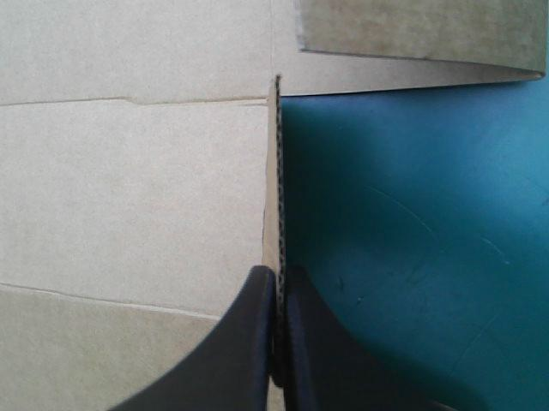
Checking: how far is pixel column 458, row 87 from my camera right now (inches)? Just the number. 6.5
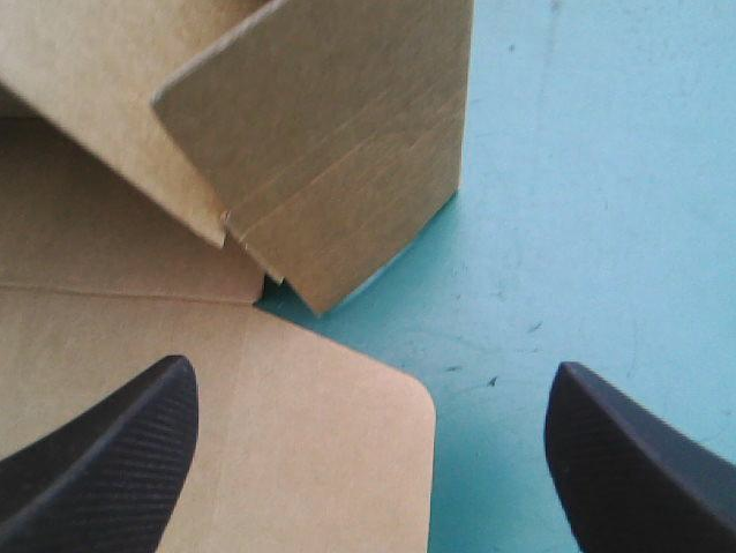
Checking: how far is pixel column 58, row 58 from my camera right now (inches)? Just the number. 5.1
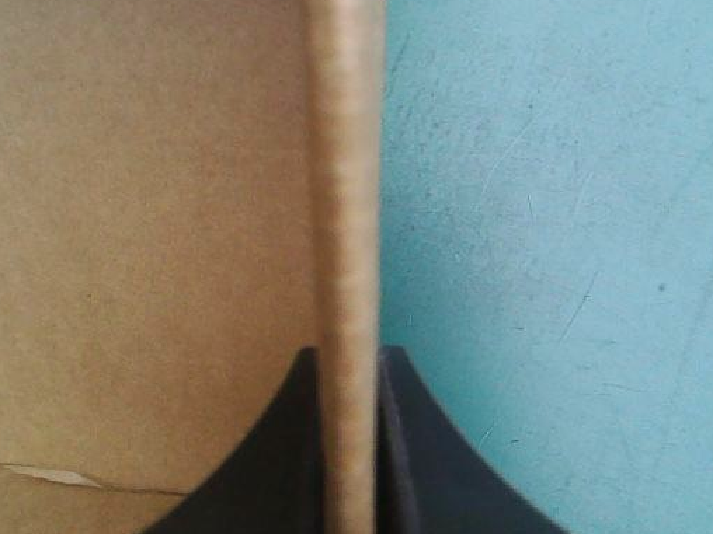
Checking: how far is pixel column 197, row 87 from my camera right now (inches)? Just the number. 7.0
